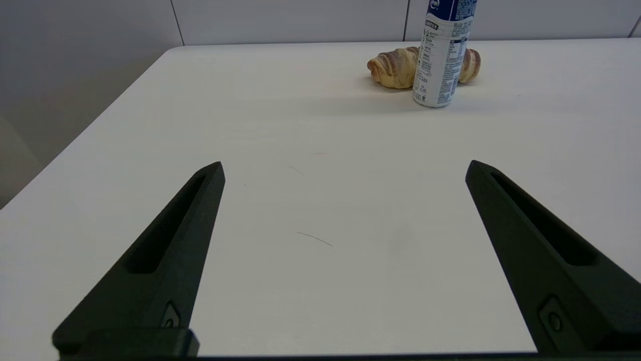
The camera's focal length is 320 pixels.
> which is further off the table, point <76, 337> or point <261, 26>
point <76, 337>
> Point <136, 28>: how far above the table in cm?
3.8
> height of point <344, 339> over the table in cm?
0.0
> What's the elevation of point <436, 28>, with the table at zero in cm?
9.1
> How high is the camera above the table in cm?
19.5
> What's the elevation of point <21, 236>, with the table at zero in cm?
0.0
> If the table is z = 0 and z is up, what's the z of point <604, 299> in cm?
13.3
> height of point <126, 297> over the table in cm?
13.5
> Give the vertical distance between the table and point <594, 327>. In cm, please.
13.0
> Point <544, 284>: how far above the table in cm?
12.4
